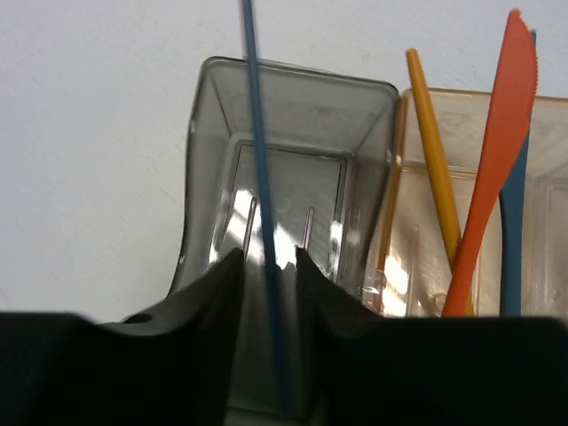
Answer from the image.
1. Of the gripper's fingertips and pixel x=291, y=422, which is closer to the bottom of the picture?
Pixel x=291, y=422.
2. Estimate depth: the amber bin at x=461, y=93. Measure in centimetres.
~14.0 cm.
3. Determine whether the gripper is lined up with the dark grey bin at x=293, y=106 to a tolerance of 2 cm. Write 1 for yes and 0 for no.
0
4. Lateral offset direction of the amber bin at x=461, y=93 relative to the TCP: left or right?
Right.
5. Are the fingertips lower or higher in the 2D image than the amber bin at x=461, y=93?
Lower.
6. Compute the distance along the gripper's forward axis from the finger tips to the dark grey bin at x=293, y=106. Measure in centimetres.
~6.8 cm.
